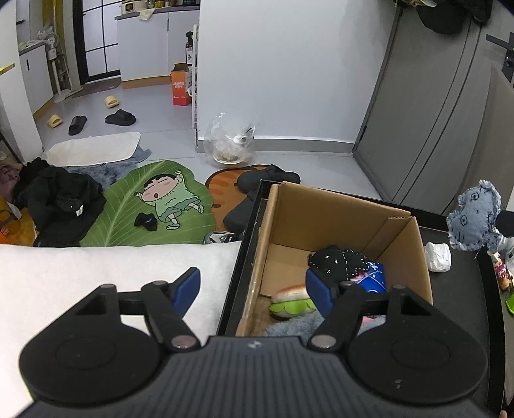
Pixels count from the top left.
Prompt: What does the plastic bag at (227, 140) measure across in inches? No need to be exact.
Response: 10

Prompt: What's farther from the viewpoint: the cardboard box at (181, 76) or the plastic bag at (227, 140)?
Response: cardboard box

